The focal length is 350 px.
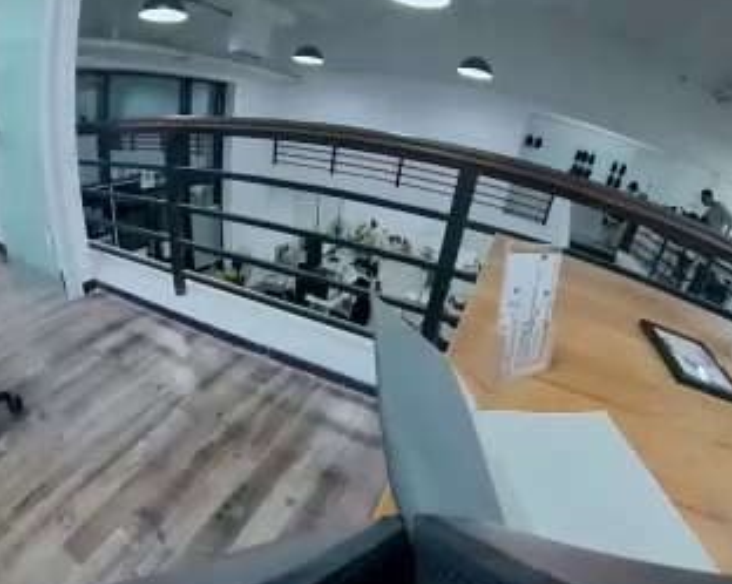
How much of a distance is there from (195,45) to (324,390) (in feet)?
17.497

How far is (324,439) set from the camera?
1.192 m

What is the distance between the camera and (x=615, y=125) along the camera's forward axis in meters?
4.779

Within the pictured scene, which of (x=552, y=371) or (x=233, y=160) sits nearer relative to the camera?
(x=552, y=371)

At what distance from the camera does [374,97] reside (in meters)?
6.023

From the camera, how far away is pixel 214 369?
1474 millimetres

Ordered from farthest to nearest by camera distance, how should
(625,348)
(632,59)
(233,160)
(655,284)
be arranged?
(233,160), (632,59), (655,284), (625,348)

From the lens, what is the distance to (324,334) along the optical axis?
1.645 m

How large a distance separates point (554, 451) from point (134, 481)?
1194mm

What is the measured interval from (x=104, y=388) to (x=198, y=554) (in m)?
0.874

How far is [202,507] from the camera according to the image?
88.1 centimetres

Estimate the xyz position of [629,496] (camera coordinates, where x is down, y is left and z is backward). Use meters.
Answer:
(0.159, -0.212, -0.209)

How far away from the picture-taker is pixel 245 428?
119.1 cm

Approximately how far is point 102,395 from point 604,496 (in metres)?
1.637

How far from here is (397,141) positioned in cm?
116.0

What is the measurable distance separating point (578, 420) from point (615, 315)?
1.382 feet

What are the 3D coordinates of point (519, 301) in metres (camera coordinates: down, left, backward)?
(0.007, -0.151, -0.331)

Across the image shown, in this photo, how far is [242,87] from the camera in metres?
6.446

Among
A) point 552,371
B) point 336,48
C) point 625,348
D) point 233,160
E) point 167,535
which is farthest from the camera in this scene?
point 233,160

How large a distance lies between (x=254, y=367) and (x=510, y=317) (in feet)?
4.551

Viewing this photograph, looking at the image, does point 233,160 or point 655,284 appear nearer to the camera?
point 655,284

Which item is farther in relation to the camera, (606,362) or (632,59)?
(632,59)

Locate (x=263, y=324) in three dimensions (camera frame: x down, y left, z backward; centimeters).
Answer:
(15.1, 49.4, -169.1)
